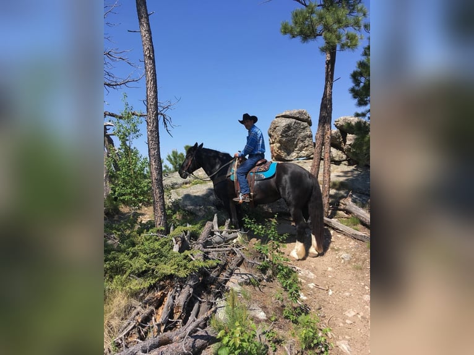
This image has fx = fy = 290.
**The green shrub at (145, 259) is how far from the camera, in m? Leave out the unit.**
4.02

